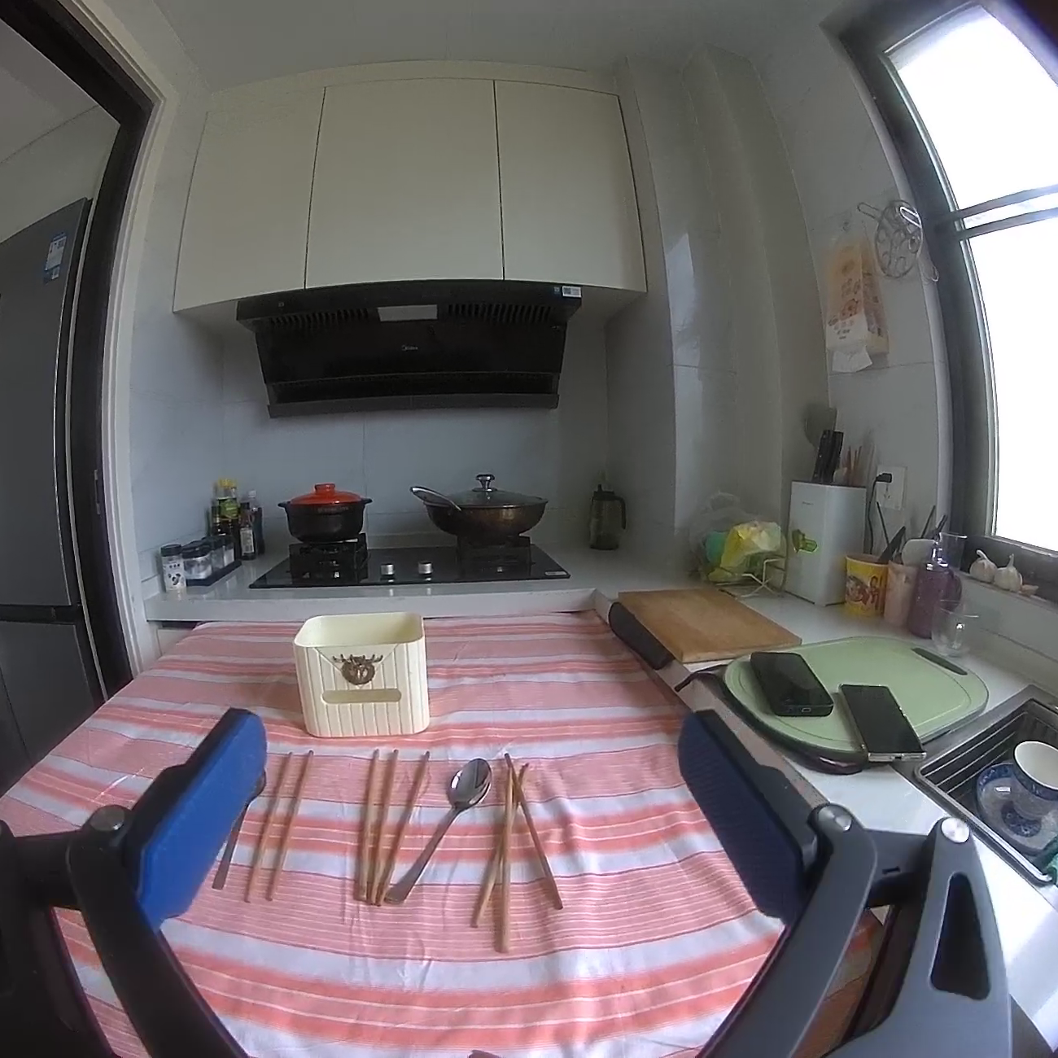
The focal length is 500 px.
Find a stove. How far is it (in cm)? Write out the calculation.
Position in the image: (340, 563)
Endpoints: (281, 562), (548, 555)
Size in the image = √((548 − 281)² + (562 − 555)²) = 267 px
True size ≈ 71.5 cm
Distance = focal length × true size / size in the image = 500 × 71.5 / 267 = 133.9 cm
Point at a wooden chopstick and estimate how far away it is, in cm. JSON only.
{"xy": [281, 854], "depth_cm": 37.7}
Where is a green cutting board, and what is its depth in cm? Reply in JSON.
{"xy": [865, 655], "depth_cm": 55.9}
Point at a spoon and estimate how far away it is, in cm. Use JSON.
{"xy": [467, 788], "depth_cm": 47.6}
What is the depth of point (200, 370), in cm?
126.4
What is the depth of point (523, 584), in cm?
110.5
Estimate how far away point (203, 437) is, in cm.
133.3
